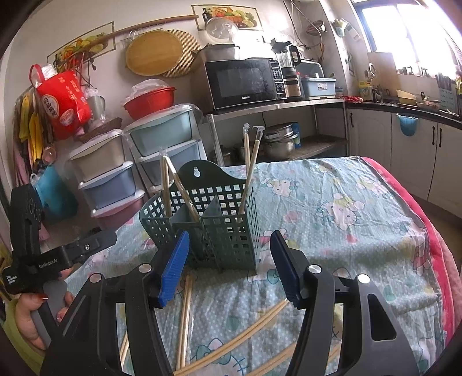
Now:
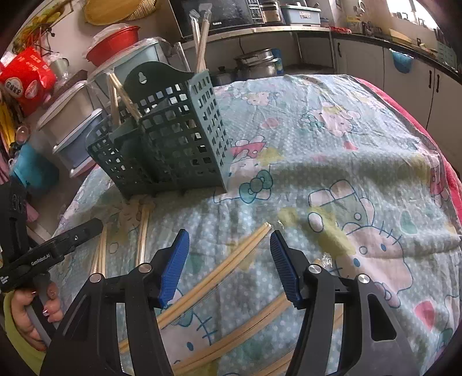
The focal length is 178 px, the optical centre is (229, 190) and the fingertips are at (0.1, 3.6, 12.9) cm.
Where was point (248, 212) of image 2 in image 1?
[273, 290]
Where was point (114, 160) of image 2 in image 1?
[166, 235]
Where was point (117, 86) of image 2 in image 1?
[171, 170]
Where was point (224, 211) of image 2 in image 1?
[255, 288]
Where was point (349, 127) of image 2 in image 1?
[353, 220]
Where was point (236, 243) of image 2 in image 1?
[264, 311]
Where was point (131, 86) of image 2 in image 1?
[185, 175]
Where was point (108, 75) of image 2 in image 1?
[163, 156]
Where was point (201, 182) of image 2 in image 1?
[238, 265]
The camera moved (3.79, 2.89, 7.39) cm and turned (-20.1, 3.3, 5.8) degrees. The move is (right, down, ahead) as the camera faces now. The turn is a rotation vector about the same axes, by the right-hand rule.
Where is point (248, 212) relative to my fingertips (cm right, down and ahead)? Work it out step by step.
Same point in image 1: (273, 290)
Lens distortion: too large to triangulate
Estimated depth: about 17.1 cm
Right of the camera = (x - centre x) * depth / focal length = (248 - 229) * 17.1 / 178 = 1.8 cm
Down from the camera = (y - centre y) * depth / focal length = (212 - 190) * 17.1 / 178 = 2.1 cm
Offset = (right, down, depth) - fingertips = (1.8, 2.1, 17.1) - (0.1, 3.6, 12.9) = (1.7, -1.5, 4.2) cm
Between the fingers? no
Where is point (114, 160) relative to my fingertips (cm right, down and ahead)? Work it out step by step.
Same point in image 1: (166, 235)
Lens distortion: too large to triangulate
Estimated depth: about 19.4 cm
Right of the camera: about -15.0 cm
Down from the camera: about -3.9 cm
Offset = (right, down, depth) - fingertips = (-15.0, -3.9, 19.4) - (0.1, 3.6, 12.9) = (-15.1, -7.5, 6.5) cm
Between the fingers? no
